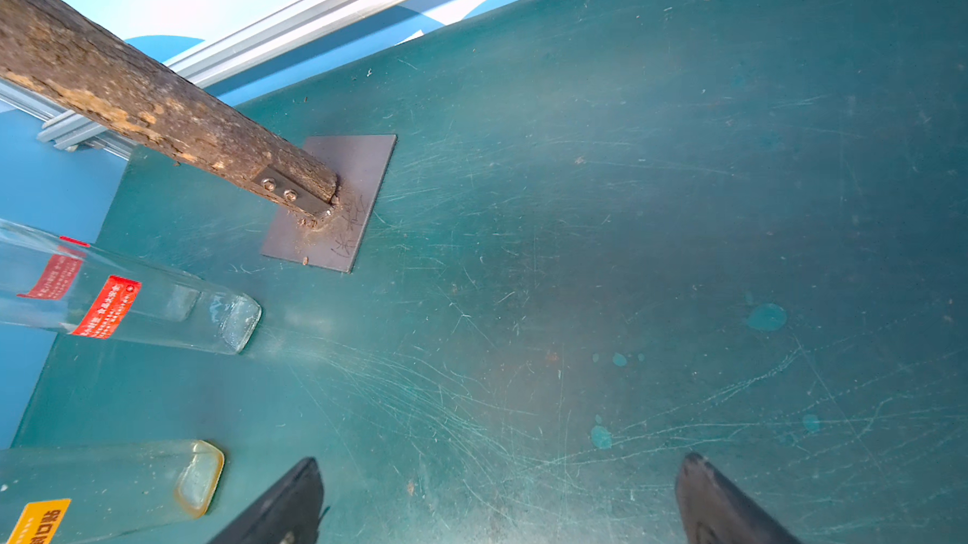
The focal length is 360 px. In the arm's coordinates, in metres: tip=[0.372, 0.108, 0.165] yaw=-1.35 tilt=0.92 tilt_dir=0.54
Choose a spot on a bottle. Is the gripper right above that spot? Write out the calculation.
Bottle: at (110, 280)
Where the gripper would land: (586, 459)
Gap right in the picture ≈ -0.334 m
Gap up in the picture ≈ 0.112 m
Picture right, in the arm's axes = (cos(yaw), sin(yaw)) = (cos(-1.35), sin(-1.35)) = (0.219, -0.976)
Picture up, in the arm's axes = (-sin(yaw), cos(yaw)) = (0.976, 0.219)
Move = gap right · picture right + gap up · picture up = -0.334 · (0.219, -0.976) + 0.112 · (0.976, 0.219) = (0.036, 0.351) m
New position = tip + move = (0.372, 0.108) + (0.036, 0.351) = (0.408, 0.459) m
Distance to move = √(0.036² + 0.351²) = 0.353 m
Lined up (within 0.02 m)? 0.353 ≥ 0.02, so no
